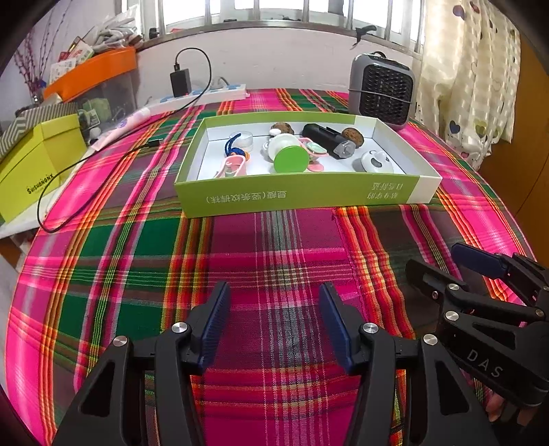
### Between the surface at (396, 223) and the surface at (250, 374), how far is it? In inches, please.
Approx. 6.4 inches.

### How far is the surface at (305, 215) located from the surface at (383, 154)? In inches, please.
Approx. 4.6 inches.

### Looking at this photo, what's the depth of the surface at (250, 374)? In inches, please.
Approx. 3.7 inches.

### what's the real distance the surface at (229, 173) to the surface at (424, 309)
In inches, please.
Approx. 7.4 inches.

### How far from the camera would you say the surface at (383, 154) is? In inches, please.
Approx. 7.6 inches.

### What's the camera depth reading for the surface at (305, 215)? In inches, please.
Approx. 6.6 inches.

